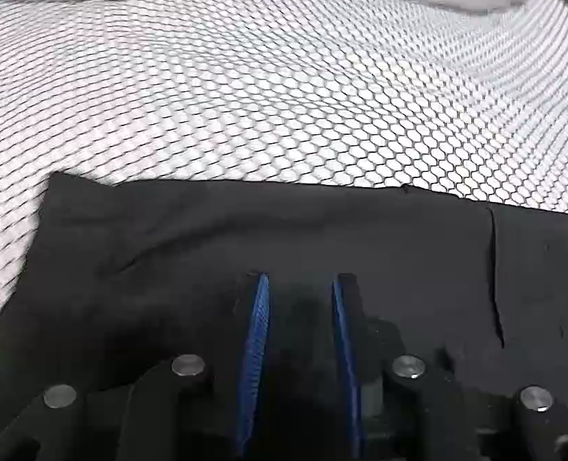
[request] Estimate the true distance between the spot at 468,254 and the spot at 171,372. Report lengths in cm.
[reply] 13.6 centimetres
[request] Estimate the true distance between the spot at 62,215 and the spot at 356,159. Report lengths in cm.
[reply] 15.4 centimetres
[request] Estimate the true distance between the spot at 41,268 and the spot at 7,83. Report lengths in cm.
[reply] 18.3 centimetres
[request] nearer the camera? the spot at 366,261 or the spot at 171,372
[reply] The spot at 171,372
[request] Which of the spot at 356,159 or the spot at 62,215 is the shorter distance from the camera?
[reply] The spot at 62,215
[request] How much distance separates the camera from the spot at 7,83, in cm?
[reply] 24.6 centimetres
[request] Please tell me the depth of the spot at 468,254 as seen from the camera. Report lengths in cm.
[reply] 16.6 centimetres
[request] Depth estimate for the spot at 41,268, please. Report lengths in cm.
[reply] 15.2 centimetres
